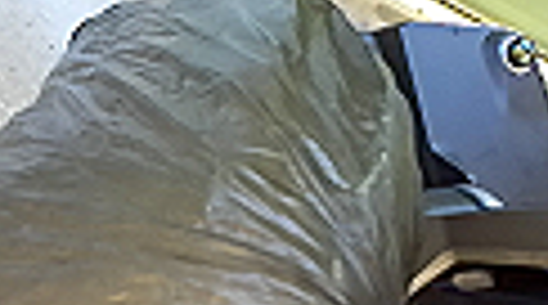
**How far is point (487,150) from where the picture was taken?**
about 56.1 cm

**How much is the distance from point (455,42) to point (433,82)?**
about 8.3 cm

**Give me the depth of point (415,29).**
about 59.1 cm

